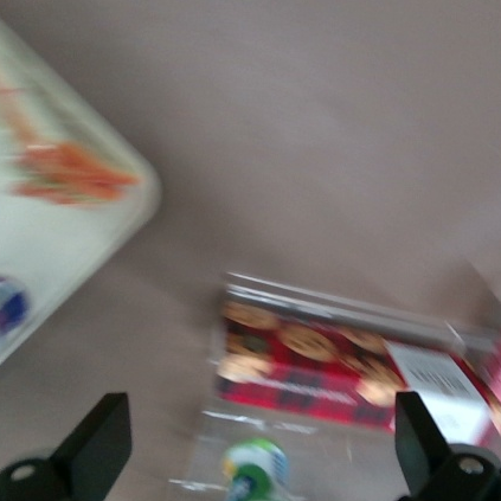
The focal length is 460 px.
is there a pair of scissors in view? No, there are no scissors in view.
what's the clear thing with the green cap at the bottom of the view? a plastic bottle
Q: in the end effector's frame, how should the end effector translate to align with the spot near column 43, row 151? I need it in inches. A rough figure will do. Move 8 inches left and 4 inches up.
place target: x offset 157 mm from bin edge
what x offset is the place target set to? The place target's x offset is 157 mm from the bin edge.
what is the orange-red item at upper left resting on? It's on the white tray.
